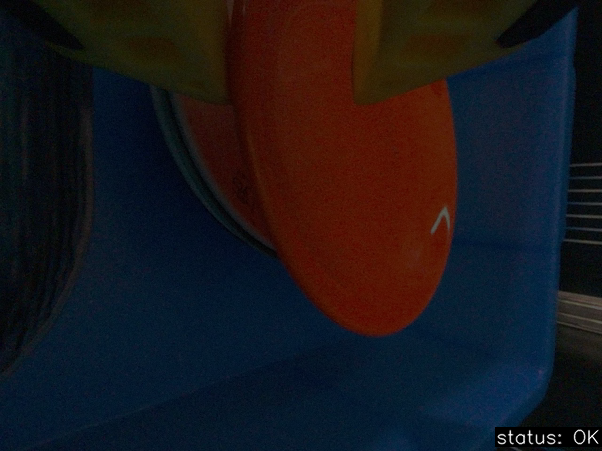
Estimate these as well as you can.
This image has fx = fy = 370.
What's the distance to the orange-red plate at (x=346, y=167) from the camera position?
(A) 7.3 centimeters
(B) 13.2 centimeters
B

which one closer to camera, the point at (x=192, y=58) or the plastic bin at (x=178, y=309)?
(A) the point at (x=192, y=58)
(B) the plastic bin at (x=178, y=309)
A

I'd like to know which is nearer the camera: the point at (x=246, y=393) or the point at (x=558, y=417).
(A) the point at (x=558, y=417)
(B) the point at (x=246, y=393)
B

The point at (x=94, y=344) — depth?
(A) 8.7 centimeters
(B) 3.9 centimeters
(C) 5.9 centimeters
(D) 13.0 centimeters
D

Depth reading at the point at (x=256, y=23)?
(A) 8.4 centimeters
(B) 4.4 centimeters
A

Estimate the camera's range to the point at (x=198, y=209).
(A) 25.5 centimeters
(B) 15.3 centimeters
B

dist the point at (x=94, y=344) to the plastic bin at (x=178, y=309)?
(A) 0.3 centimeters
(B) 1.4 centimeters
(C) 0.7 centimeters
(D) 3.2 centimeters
D

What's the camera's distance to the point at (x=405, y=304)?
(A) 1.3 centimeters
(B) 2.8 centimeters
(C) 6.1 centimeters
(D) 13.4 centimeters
D

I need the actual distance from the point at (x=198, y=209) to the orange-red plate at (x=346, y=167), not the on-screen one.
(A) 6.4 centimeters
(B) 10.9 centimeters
A

